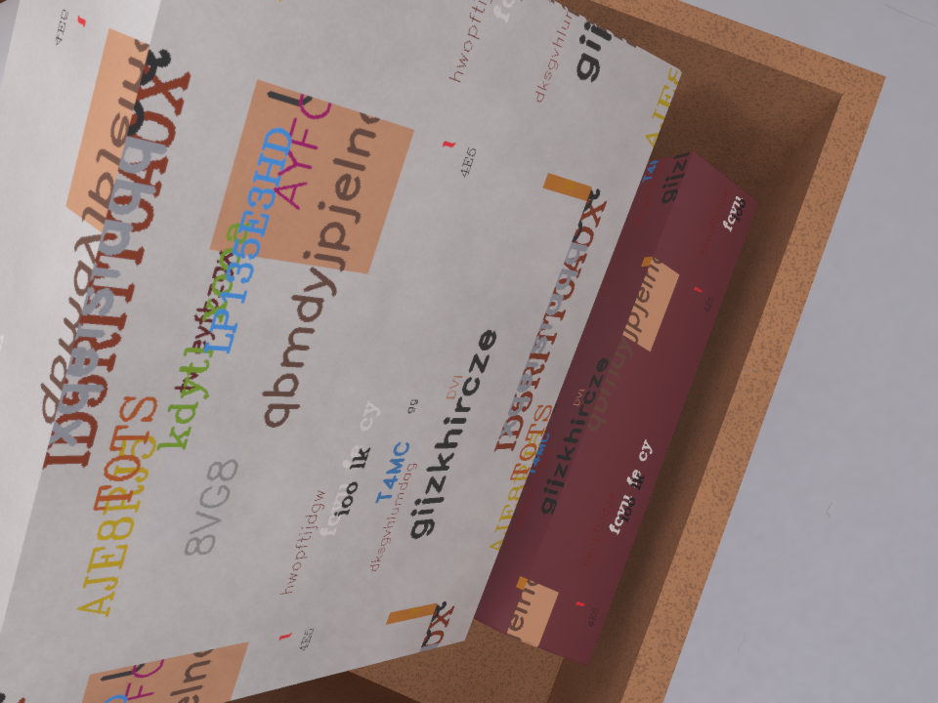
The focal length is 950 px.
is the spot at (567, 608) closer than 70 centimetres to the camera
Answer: yes
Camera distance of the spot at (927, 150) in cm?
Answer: 51.6 centimetres
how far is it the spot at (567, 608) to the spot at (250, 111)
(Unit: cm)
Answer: 20.7 centimetres
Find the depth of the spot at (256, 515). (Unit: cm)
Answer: 23.6 centimetres
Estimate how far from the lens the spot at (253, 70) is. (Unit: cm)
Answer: 18.7 centimetres
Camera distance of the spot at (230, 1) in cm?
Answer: 17.8 centimetres
